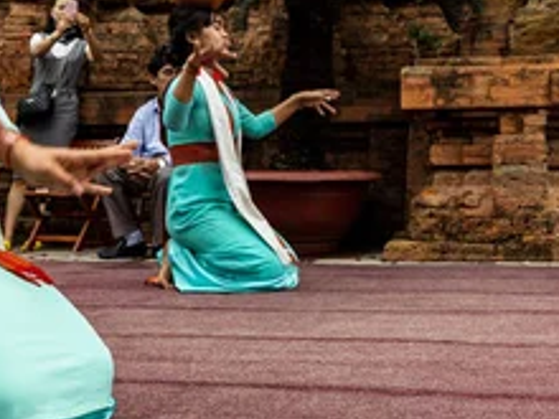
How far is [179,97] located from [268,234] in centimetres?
88

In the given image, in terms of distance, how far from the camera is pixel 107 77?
948 cm

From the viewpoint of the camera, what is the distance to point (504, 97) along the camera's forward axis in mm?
6555

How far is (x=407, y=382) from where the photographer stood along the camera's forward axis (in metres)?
2.70

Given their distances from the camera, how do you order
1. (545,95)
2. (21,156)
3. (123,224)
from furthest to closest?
1. (123,224)
2. (545,95)
3. (21,156)

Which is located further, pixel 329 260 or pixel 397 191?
pixel 397 191

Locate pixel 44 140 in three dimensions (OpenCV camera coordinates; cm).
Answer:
(-202, -61, 832)

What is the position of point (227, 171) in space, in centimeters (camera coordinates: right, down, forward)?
(-28, -21, 511)

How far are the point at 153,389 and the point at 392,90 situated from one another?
6411 mm

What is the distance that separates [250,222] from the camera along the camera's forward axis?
16.8 ft

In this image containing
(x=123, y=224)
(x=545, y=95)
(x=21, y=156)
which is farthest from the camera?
(x=123, y=224)

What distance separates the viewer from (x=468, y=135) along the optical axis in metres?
6.82

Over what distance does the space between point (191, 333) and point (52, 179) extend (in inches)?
76.5

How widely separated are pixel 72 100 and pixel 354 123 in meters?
2.52

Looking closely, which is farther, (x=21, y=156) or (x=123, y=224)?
(x=123, y=224)

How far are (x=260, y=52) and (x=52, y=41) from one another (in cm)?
206

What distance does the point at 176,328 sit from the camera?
3764 mm

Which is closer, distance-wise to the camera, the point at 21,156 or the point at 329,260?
the point at 21,156

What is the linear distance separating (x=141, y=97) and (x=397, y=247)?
3342 millimetres

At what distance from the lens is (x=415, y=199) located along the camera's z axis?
6.92 m

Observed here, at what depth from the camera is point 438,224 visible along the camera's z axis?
22.0 feet

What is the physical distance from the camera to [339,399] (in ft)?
8.15

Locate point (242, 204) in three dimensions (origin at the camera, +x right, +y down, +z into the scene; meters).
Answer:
(-0.19, -0.03, 5.10)
